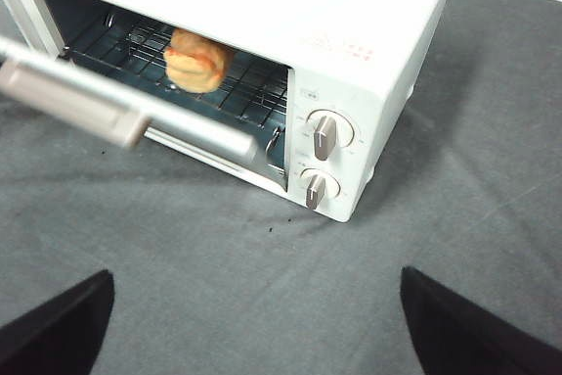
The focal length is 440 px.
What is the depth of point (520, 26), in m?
0.615
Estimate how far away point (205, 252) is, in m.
0.438
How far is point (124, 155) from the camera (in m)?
0.504
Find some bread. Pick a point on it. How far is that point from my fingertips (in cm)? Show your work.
Where the fingertips would meet: pixel (260, 282), depth ≈ 12.3 cm
Bread: pixel (197, 61), depth ≈ 37.4 cm
Forward = object depth - fingertip depth = 37.4 - 12.3 = 25.1 cm
Right of the fingertips ≈ -5.1 cm
Down from the fingertips ≈ -12.8 cm
Straight-line distance = √(forward² + right² + down²) = √(25.1² + (-5.1)² + (-12.8)²) = 28.6 cm
